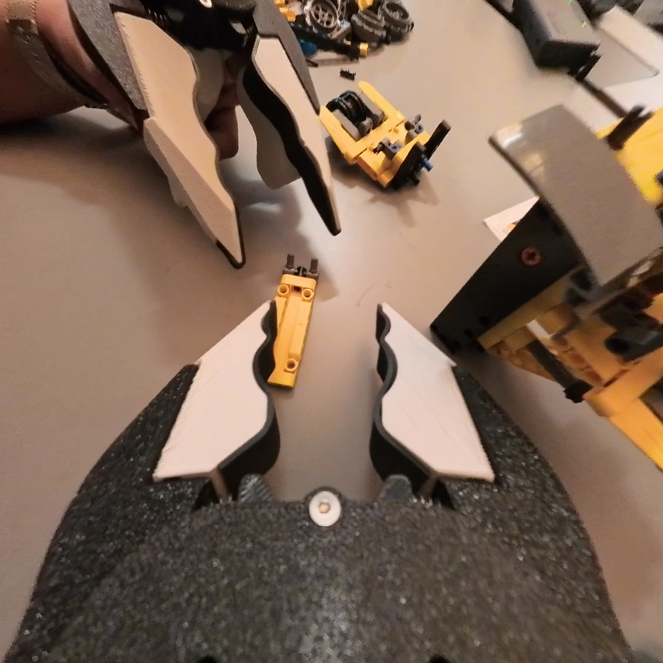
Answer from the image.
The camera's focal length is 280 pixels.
distance camera the spot at pixel [33, 344]
I need it in millimeters. Digits only.
166
Which one's further back, the spot at pixel [145, 326] or the spot at pixel [269, 60]?
spot at pixel [145, 326]
Camera distance of the spot at pixel [370, 319]? I need it in millimeters. Digits only.
186
Range to the spot at pixel [209, 311]? I need it in millimeters. Digits only.
181
Looking at this photo, what's the depth of the spot at pixel [91, 92]? I need it in millimeters. Digits only.
196
Does the spot at pixel [486, 107] fall at a range of less than 500 mm from the camera? Yes or no?
yes
